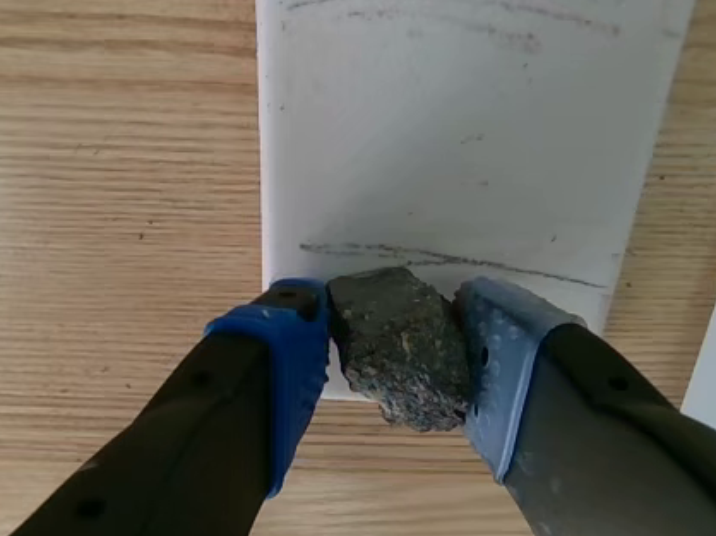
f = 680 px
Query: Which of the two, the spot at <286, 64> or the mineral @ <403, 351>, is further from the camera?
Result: the mineral @ <403, 351>
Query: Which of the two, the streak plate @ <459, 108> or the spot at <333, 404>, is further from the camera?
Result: the spot at <333, 404>
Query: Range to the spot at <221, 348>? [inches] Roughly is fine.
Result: around 4 in
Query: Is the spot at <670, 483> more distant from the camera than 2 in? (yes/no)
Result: yes
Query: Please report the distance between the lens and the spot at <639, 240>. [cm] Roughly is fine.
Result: around 13 cm
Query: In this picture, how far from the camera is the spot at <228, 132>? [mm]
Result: around 114 mm
